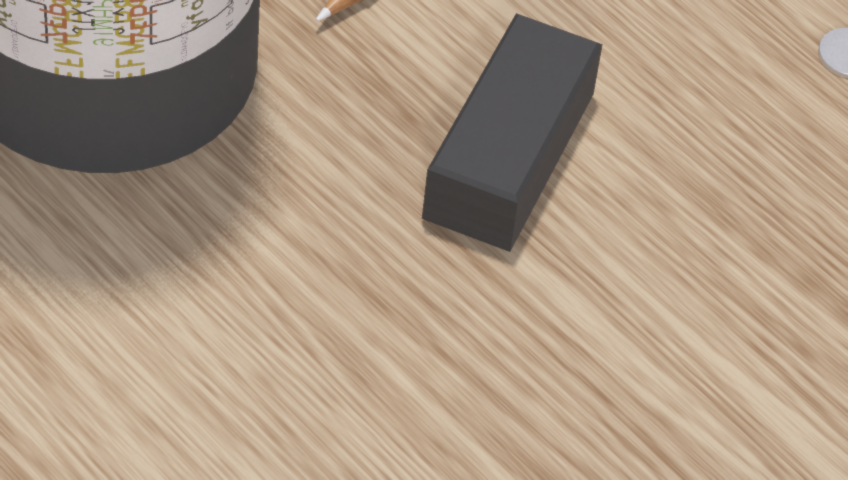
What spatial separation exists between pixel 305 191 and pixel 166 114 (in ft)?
0.149

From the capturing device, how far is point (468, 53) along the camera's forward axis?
831 millimetres

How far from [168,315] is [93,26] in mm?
81

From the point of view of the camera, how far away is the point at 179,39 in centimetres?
75.9

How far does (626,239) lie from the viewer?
0.792 m

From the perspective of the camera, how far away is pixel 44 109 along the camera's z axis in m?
0.775

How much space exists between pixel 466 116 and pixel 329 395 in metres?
0.090

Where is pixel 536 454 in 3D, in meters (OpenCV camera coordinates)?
(0.030, 0.056, 0.744)

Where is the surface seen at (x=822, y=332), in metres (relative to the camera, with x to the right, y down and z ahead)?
(0.109, 0.025, 0.776)

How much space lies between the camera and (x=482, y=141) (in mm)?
779

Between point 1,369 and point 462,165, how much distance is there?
0.136 metres

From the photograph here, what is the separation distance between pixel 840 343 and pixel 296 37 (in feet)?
0.603

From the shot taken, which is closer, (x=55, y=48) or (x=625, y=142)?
(x=55, y=48)

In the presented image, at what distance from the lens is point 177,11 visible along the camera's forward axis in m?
0.750

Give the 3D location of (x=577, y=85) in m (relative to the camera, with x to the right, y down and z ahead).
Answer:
(0.043, -0.043, 0.795)

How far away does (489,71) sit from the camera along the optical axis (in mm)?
795

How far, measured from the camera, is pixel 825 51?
83.9 cm

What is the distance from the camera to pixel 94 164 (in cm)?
79.0

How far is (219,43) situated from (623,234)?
4.92 inches
